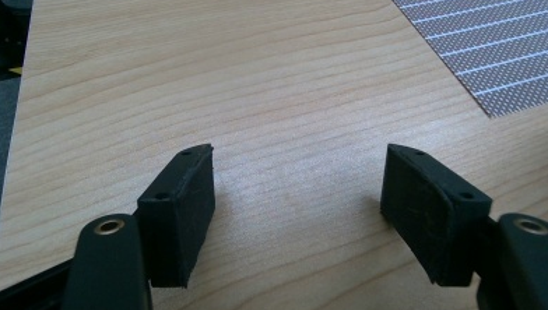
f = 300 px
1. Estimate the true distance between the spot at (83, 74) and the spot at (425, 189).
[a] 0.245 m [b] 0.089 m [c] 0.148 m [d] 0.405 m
[c] 0.148 m
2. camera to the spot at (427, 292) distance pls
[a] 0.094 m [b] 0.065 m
[a] 0.094 m
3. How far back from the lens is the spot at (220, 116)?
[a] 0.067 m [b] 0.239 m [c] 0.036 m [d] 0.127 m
[d] 0.127 m
